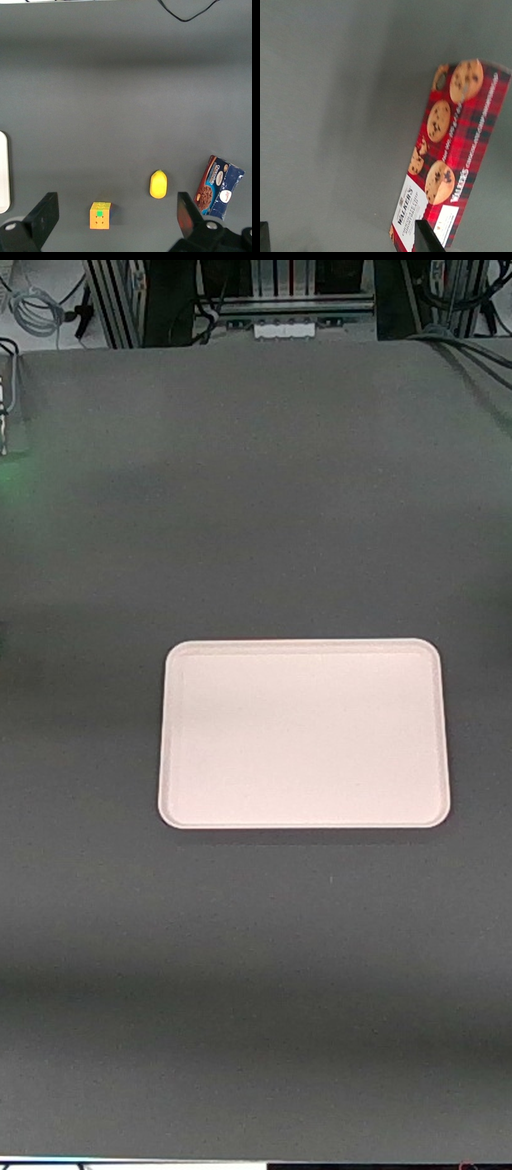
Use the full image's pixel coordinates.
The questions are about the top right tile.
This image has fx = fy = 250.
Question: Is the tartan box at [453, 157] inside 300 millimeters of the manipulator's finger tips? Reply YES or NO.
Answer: YES

